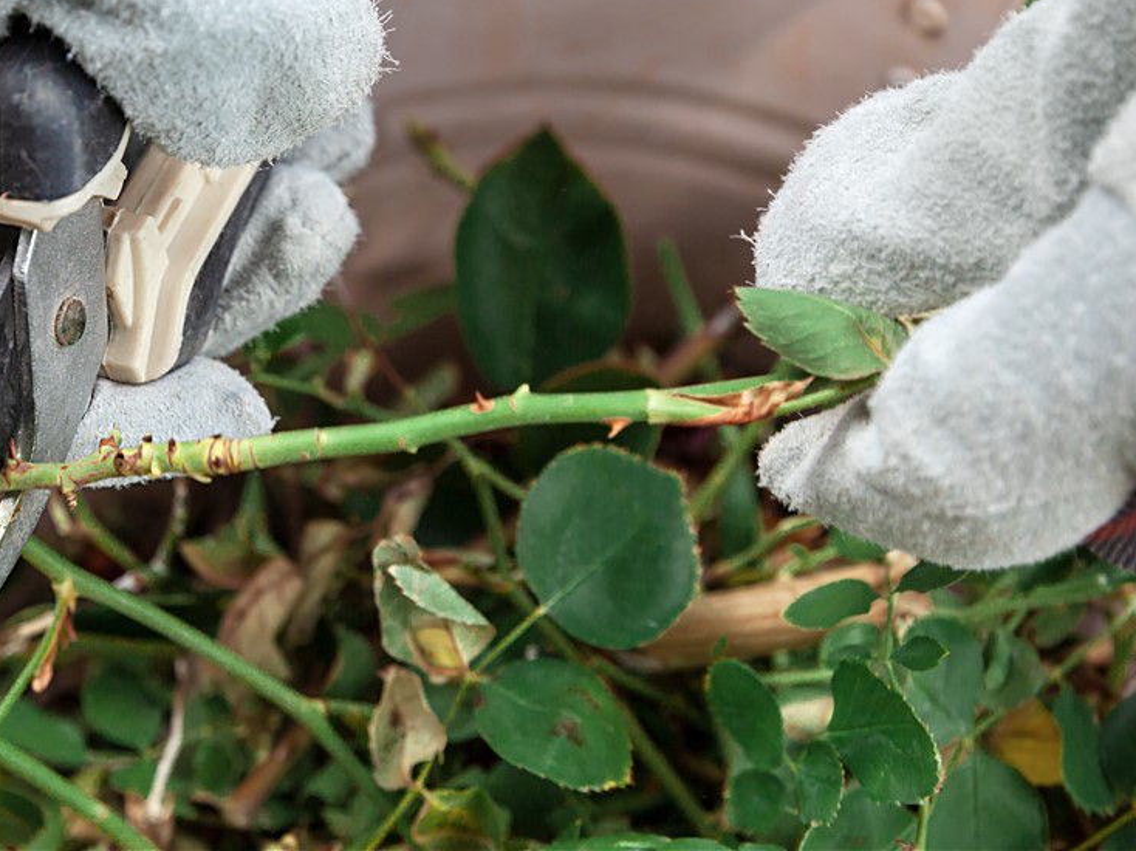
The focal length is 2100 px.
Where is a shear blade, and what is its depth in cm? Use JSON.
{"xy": [44, 404], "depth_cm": 35.3}
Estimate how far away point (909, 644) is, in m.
0.40
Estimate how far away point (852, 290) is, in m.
0.34
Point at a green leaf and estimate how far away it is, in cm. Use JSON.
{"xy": [539, 266], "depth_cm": 49.0}
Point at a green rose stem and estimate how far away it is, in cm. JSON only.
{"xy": [424, 430], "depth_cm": 34.6}
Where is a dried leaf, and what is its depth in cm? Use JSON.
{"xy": [423, 615], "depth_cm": 40.9}
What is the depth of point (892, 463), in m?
0.31
